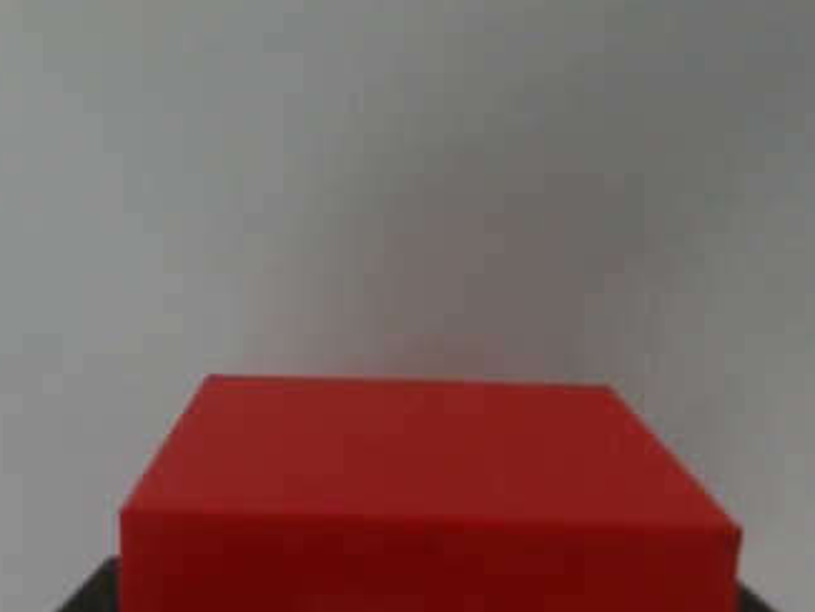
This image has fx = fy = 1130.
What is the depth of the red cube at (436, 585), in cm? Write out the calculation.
Real size ≈ 5.0 cm
Edge pixels: (121, 585), (733, 585)
Size in pixels = 733 − 121 = 612 px
Depth = focal length × real size ÷ size in pixels = 1130 × 5.0 ÷ 612 = 9.2 cm
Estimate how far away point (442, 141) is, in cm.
15.1
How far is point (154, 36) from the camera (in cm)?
15.0
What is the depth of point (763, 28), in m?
0.148
